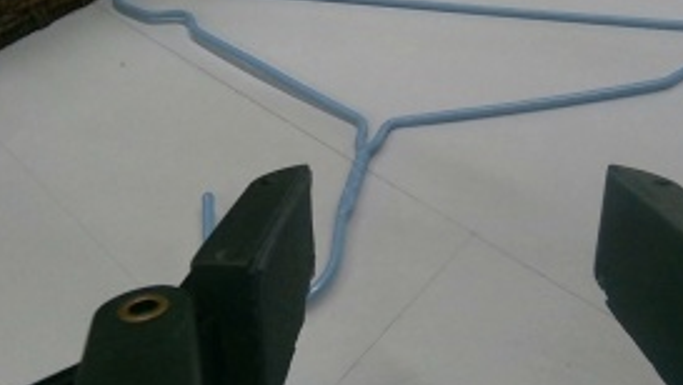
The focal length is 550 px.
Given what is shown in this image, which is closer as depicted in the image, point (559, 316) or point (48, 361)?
point (559, 316)

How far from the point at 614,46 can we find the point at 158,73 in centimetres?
23.1

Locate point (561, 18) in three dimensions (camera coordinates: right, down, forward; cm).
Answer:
(11.5, -9.1, 26.9)

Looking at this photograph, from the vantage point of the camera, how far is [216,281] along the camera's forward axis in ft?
0.233

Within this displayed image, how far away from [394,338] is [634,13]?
214mm

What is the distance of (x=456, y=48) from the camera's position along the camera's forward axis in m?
0.268

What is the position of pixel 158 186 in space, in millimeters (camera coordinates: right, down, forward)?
(-76, -3, 240)

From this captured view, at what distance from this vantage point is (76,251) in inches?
8.83

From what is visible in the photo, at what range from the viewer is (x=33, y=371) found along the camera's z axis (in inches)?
7.63

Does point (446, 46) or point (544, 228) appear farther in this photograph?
point (446, 46)

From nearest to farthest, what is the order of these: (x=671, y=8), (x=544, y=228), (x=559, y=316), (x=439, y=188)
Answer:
1. (x=559, y=316)
2. (x=544, y=228)
3. (x=439, y=188)
4. (x=671, y=8)

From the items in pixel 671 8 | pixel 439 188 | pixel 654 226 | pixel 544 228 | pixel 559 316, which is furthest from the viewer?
pixel 671 8

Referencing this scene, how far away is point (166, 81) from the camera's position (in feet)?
0.942

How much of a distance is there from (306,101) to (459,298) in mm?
124

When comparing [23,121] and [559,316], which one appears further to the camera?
[23,121]

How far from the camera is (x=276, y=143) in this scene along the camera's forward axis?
0.804ft

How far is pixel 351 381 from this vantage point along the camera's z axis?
0.171 m

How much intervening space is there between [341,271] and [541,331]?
0.072m

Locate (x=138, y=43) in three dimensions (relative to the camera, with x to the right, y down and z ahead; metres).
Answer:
(-0.110, -0.082, 0.313)

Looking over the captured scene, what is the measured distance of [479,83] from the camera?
0.250 m

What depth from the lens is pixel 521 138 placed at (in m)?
0.223

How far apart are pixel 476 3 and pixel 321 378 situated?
21.6 cm

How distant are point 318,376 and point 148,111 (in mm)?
163
